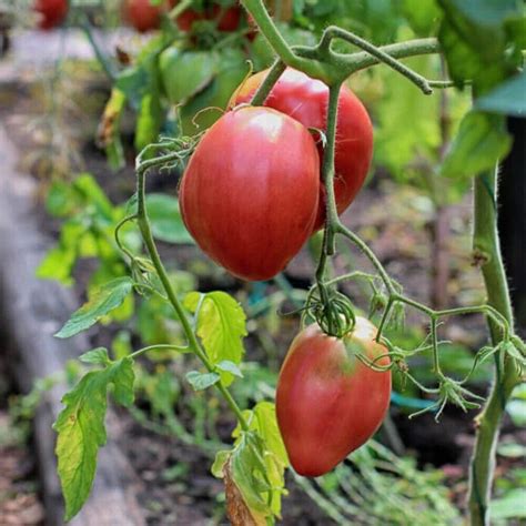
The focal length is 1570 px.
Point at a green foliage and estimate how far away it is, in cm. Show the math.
Position in the image: (88, 428)
Edges: (66, 519), (111, 362)
Span in pixels = √((111 − 66)² + (519 − 362)²) = 163 px
Physical span ≈ 8.5 cm
Depth = focal length × physical span / span in pixels = 1570 × 8.5 / 163 = 81.9 cm
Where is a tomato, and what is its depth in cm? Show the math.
Position in the image: (252, 191)
Edges: (241, 277), (263, 109)
Span in pixels = √((263 − 241)² + (277 − 109)²) = 169 px
Physical span ≈ 7.6 cm
Depth = focal length × physical span / span in pixels = 1570 × 7.6 / 169 = 70.6 cm
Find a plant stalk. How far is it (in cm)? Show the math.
Position in the image: (172, 294)
Edges: (137, 170), (245, 430)
Span in pixels = √((245 − 137)² + (430 − 170)²) = 282 px
Physical span ≈ 14.1 cm
Depth = focal length × physical span / span in pixels = 1570 × 14.1 / 282 = 78.5 cm
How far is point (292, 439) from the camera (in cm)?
78.9
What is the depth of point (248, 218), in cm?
69.6
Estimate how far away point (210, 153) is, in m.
0.702
